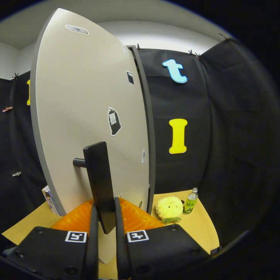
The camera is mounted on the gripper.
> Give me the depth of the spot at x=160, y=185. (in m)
Around 1.036 m.
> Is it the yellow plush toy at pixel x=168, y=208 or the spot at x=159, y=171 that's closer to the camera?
The yellow plush toy at pixel x=168, y=208.
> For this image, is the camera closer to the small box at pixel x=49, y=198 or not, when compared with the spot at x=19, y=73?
Yep.
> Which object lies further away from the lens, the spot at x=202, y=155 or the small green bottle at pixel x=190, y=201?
The spot at x=202, y=155.
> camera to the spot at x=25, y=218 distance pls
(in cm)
Around 38.9 cm.
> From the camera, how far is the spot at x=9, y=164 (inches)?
Around 23.7 in.
